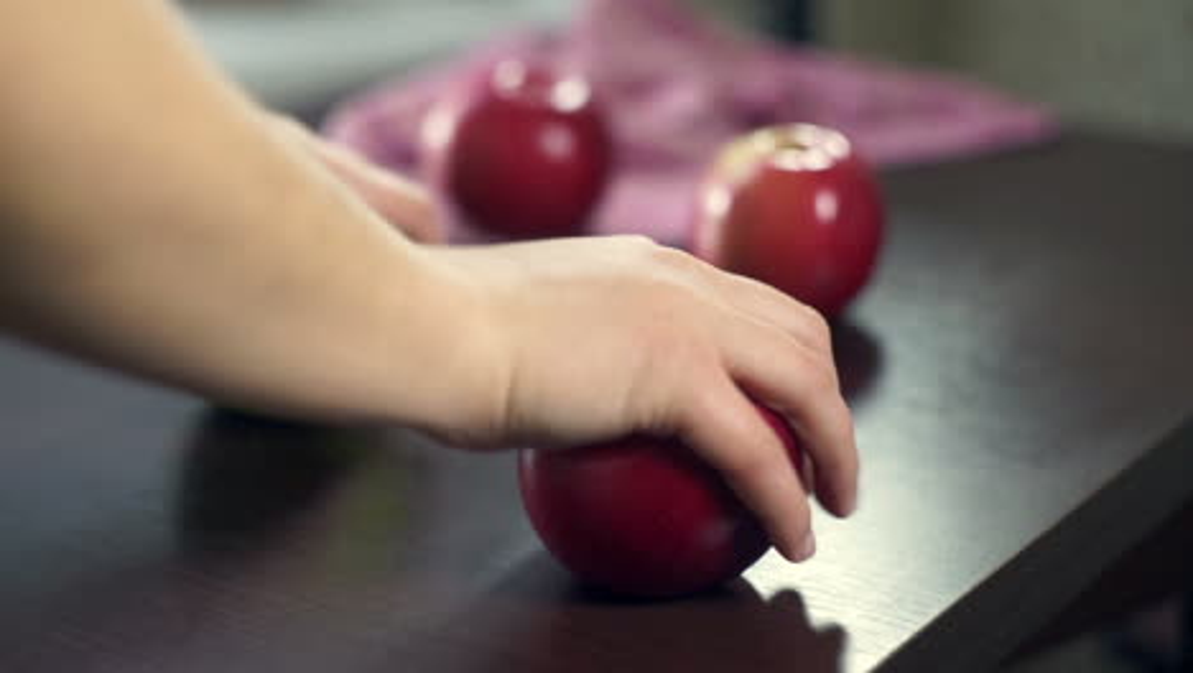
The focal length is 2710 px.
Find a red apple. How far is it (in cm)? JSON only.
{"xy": [643, 516], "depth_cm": 75.1}
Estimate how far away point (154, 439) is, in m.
0.90
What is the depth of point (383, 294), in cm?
67.6
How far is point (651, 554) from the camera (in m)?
0.75
